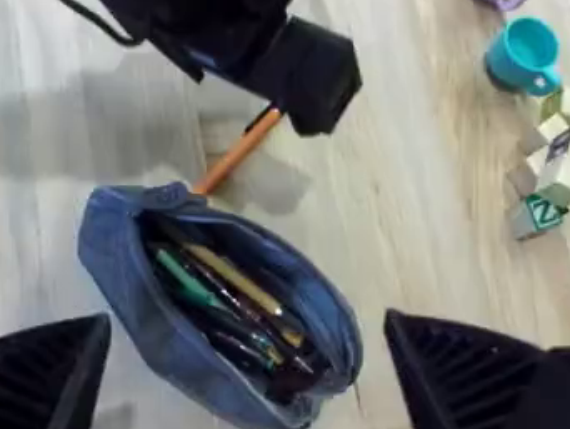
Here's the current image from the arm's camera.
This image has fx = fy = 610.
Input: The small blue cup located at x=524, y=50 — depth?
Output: Roughly 574 millimetres
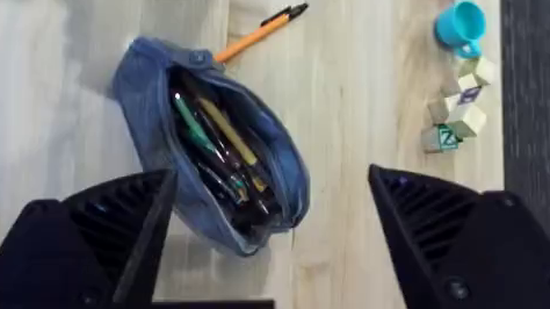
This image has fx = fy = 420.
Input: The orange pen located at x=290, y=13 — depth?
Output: Roughly 488 millimetres
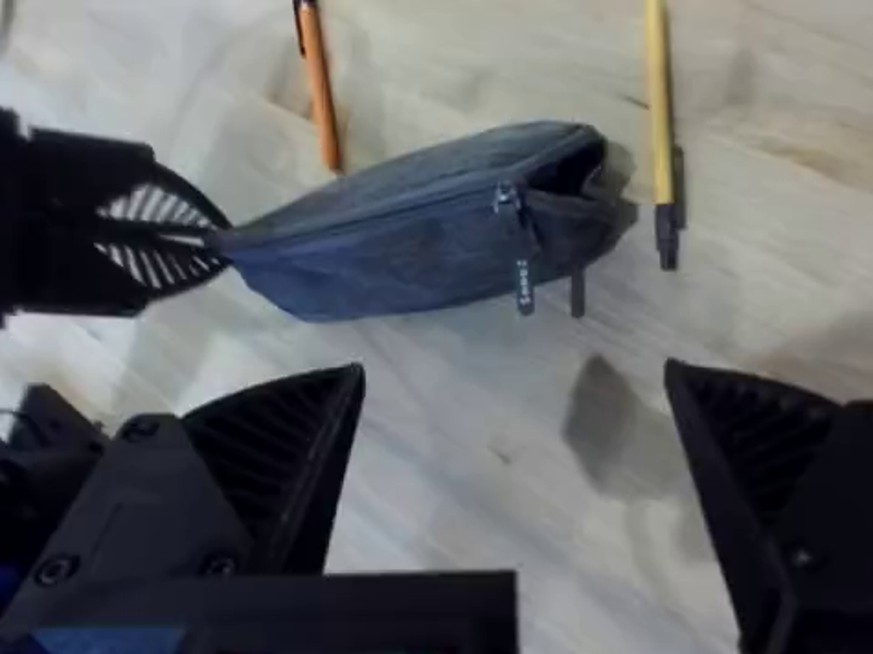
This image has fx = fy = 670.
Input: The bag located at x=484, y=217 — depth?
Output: Roughly 310 millimetres
